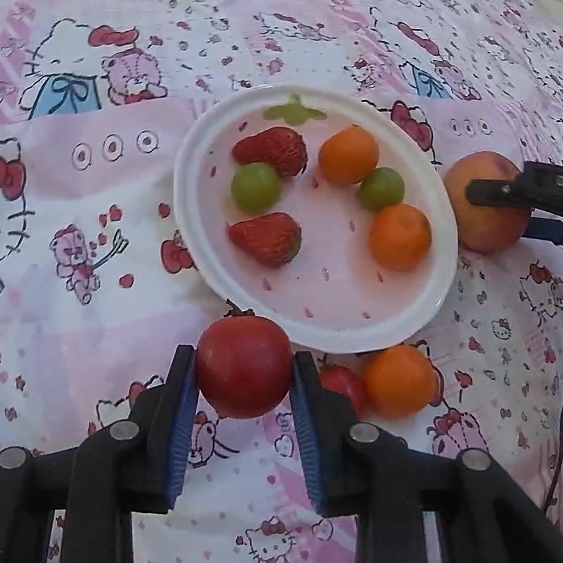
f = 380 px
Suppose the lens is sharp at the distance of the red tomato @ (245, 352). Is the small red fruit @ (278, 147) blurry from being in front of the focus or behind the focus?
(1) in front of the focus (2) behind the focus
2
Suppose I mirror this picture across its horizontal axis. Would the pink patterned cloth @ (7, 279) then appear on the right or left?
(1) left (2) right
1
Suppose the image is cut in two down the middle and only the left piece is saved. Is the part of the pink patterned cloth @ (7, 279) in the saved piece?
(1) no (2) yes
2
